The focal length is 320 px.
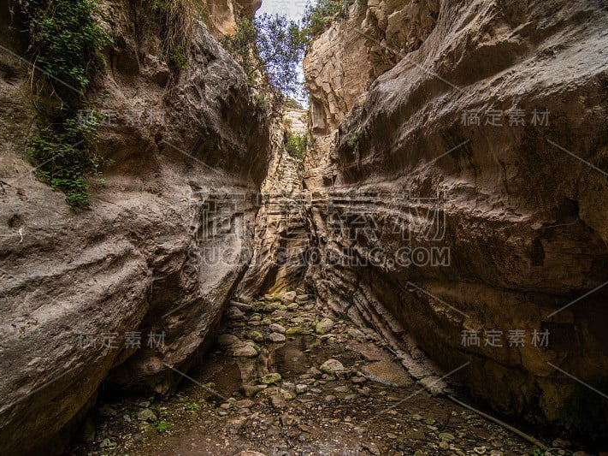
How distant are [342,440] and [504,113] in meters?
4.58

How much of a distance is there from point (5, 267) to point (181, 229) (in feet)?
7.56

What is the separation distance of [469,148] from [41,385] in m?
5.32

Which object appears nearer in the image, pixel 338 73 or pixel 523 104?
pixel 523 104

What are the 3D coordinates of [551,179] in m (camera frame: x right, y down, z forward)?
(2.60, -0.51, 3.24)

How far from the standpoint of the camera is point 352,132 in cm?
963

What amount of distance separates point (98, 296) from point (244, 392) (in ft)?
10.7

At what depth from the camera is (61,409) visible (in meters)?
3.15

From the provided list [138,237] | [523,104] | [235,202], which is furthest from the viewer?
[235,202]

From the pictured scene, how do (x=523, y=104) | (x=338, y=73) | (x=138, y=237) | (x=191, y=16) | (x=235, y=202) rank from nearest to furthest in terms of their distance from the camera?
(x=523, y=104) < (x=138, y=237) < (x=191, y=16) < (x=235, y=202) < (x=338, y=73)

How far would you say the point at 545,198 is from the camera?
3351mm

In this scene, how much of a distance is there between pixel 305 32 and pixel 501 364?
16.3 meters

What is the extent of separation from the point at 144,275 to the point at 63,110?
2036mm

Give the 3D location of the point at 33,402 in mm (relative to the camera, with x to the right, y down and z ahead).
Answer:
(-2208, 1429, 2695)

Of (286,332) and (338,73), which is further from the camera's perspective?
(338,73)

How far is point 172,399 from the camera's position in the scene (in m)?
5.11

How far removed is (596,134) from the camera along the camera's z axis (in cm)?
272

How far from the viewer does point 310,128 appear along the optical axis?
18.2 metres

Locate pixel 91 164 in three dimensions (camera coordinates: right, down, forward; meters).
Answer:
(-2.42, -0.73, 3.74)

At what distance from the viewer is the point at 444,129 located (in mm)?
4747

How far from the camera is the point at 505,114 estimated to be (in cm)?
347

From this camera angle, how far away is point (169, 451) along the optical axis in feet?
12.9
